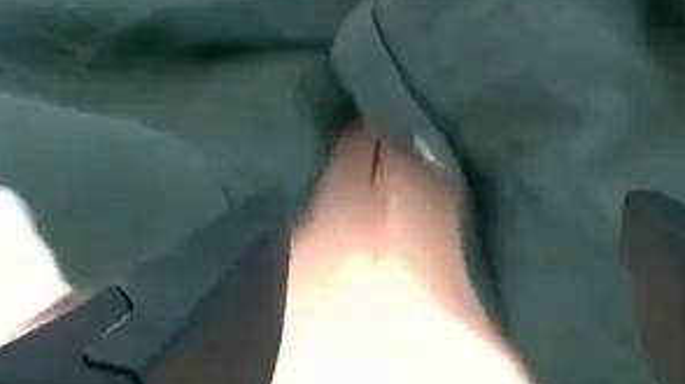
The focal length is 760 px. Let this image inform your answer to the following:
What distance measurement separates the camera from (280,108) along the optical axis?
0.236 meters

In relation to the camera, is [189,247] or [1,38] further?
[1,38]

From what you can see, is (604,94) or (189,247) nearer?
(189,247)

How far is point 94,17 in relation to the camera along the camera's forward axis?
237mm

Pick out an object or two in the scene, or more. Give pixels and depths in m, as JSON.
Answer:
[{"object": "green garment", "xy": [227, 15], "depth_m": 0.239}]

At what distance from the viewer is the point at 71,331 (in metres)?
0.068

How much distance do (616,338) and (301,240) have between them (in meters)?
0.094

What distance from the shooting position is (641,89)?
0.210 metres

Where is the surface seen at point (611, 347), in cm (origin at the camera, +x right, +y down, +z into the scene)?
(7.1, 4.1, 19.9)

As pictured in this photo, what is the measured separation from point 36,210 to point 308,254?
0.251 feet

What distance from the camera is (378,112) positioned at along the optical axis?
218 millimetres

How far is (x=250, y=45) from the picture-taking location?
245 millimetres

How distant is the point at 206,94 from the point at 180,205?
45 mm

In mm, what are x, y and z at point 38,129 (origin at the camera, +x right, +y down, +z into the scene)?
(-83, -18, 208)

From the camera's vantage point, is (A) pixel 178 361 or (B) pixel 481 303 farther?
(B) pixel 481 303

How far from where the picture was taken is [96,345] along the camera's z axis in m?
0.065

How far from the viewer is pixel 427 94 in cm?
21.4

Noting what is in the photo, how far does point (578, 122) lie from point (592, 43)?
0.023m
